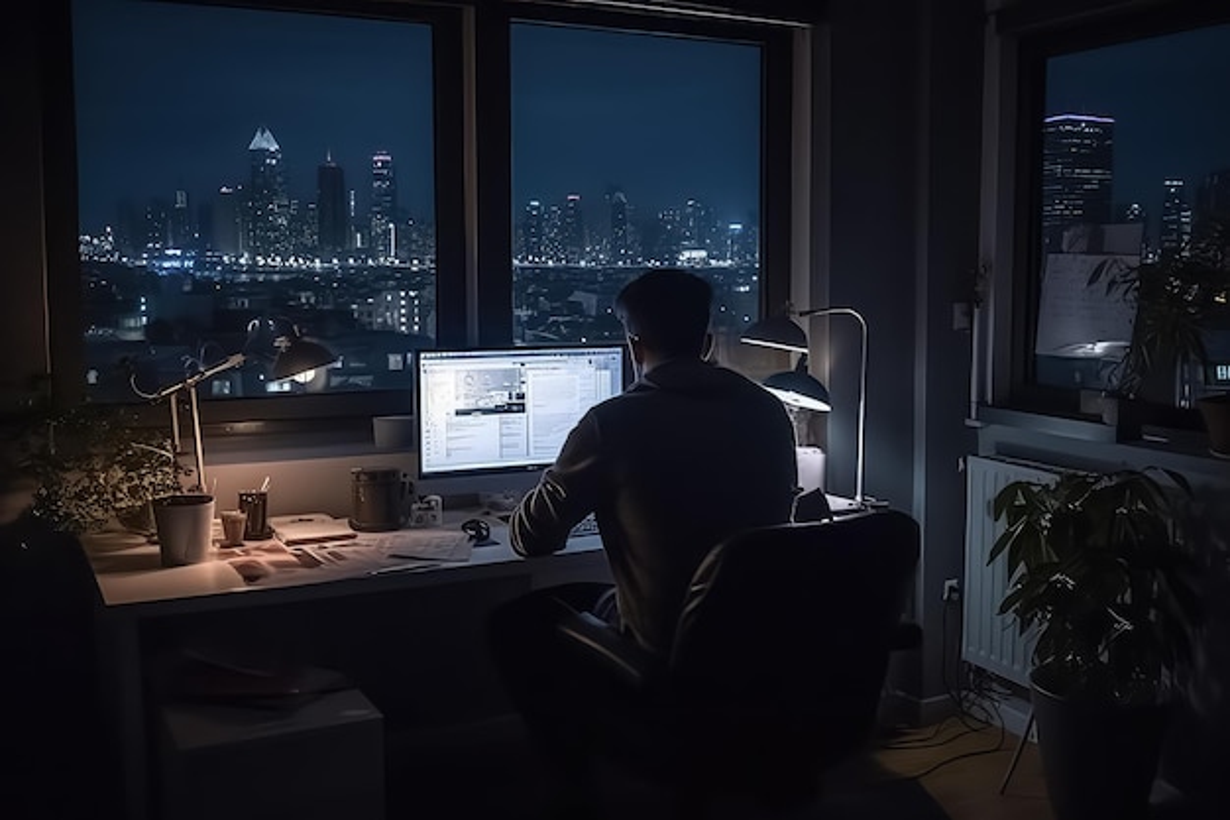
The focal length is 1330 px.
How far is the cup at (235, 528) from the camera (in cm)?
303.5
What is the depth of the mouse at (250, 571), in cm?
278.3
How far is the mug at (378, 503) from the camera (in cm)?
320.7
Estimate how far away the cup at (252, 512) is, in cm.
310.0
